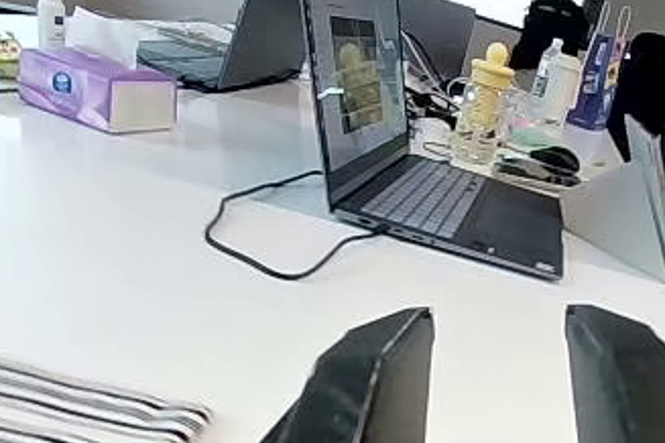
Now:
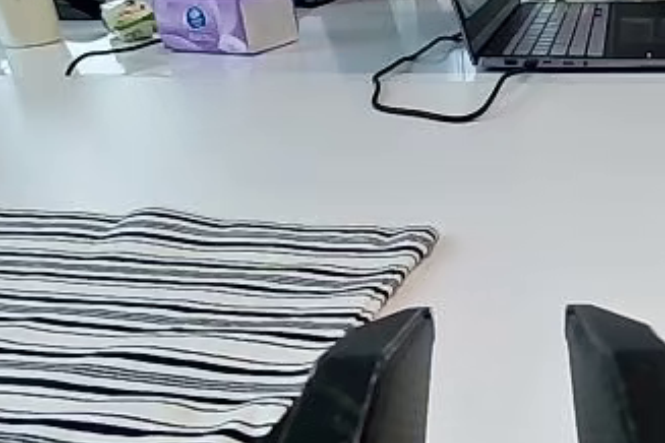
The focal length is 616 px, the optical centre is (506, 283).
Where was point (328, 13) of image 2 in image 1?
[222, 103]
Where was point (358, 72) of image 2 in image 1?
[216, 186]
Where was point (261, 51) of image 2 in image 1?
[124, 132]
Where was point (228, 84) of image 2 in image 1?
[72, 160]
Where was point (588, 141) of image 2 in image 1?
hidden
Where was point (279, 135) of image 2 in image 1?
[86, 244]
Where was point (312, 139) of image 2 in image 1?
[118, 258]
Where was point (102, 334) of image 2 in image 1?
out of view
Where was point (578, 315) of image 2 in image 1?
on the gripper
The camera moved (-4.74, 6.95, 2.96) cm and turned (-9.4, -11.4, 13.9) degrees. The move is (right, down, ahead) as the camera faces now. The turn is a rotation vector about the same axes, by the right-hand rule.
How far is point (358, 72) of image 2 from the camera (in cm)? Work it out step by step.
In image 1: (216, 186)
Lens distortion: small
Without the rotation = (216, 186) rotated by (9.4, 11.4, -13.9) degrees = (322, 147)
Shift in y = 147 − 72 = 75 px
Pixels from centre = 147 − 283 = -136 px
Depth = (focal length × move down − pixels from centre × move ahead) ÷ shift = (616 × 6.95 − (-136) × 2.96) ÷ 75 = (4281.2 − (-402.56)) ÷ 75 = 4683.76 ÷ 75 = 62.5 cm
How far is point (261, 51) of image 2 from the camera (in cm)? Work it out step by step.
In image 1: (124, 132)
Lens distortion: small
Without the rotation = (124, 132) rotated by (9.4, 11.4, -13.9) degrees = (231, 120)
Shift in y = 120 − 51 = 69 px
Pixels from centre = 120 − 283 = -163 px
Depth = (focal length × move down − pixels from centre × move ahead) ÷ shift = (616 × 6.95 − (-163) × 2.96) ÷ 69 = (4281.2 − (-482.48)) ÷ 69 = 4763.68 ÷ 69 = 69.0 cm
